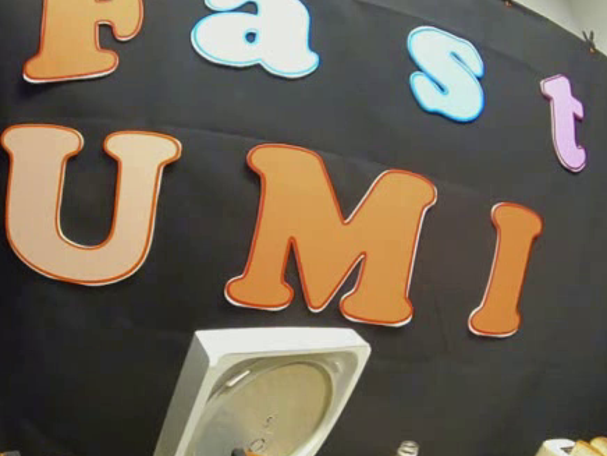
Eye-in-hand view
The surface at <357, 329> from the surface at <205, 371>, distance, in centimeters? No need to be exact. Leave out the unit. 49
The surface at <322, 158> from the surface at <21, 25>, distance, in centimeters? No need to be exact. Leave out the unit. 64
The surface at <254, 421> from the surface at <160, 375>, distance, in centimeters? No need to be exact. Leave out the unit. 39
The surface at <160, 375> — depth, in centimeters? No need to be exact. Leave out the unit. 74
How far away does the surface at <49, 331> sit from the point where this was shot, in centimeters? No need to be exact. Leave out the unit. 70
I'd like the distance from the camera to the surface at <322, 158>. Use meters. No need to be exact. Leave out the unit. 0.78
